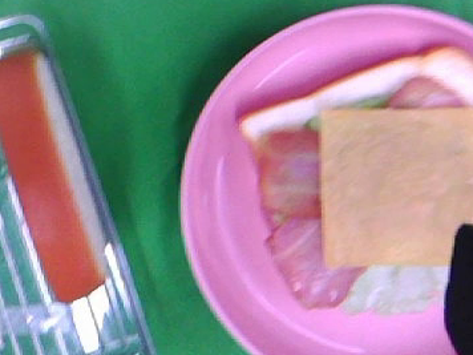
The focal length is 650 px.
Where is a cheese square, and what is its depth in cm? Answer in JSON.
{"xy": [408, 174], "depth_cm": 33.4}
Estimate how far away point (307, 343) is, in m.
0.346
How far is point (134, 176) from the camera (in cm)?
35.8
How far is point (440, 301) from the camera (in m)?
0.344
